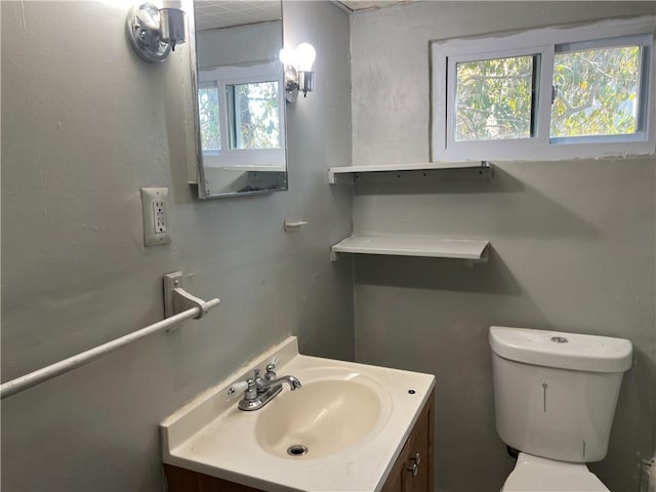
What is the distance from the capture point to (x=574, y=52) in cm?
166

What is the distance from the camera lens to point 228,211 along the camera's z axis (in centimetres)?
121

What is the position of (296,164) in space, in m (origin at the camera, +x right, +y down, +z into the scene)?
(-0.11, -0.27, 1.55)

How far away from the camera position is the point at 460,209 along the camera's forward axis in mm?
1840

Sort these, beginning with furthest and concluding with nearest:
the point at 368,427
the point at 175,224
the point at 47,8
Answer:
1. the point at 368,427
2. the point at 175,224
3. the point at 47,8

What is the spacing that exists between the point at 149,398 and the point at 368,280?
48.0 inches

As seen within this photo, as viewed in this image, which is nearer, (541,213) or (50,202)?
(50,202)

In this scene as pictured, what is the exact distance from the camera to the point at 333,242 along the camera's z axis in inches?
72.9

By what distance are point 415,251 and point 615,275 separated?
28.0 inches

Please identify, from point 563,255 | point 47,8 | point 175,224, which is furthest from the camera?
point 563,255

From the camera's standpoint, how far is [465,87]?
1.83 meters

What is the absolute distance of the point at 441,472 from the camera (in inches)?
79.4

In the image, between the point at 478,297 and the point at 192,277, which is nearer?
the point at 192,277

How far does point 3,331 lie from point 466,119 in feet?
5.49

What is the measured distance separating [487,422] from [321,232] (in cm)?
107

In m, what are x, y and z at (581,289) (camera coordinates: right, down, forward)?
(0.94, 0.16, 1.70)

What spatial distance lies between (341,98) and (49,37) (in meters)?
1.25

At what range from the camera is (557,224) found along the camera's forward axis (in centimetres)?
170

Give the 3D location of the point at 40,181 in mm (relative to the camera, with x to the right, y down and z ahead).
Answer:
(-472, -105, 753)

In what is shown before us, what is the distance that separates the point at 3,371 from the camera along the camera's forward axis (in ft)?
2.33

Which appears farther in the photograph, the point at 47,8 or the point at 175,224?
the point at 175,224

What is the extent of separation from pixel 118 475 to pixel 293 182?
0.96m

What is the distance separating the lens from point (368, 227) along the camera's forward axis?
202cm
